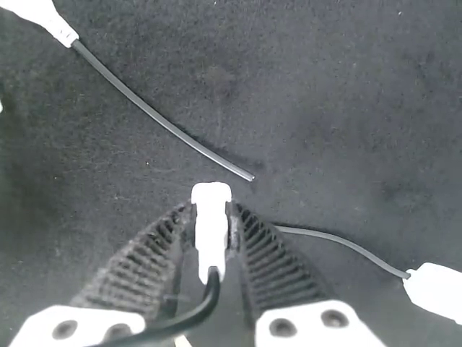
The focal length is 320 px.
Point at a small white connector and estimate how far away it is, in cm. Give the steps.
Pixel: (211, 196)
Edge pixels: (195, 233), (227, 233)
Span in pixels = 227 - 195 = 32 px
Physical span ~ 1.2 cm
Depth = focal length * physical span / span in pixels = 320 * 1.2 / 32 = 12.0 cm
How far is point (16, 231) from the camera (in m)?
0.22
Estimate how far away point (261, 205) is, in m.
0.22
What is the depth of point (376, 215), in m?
0.23
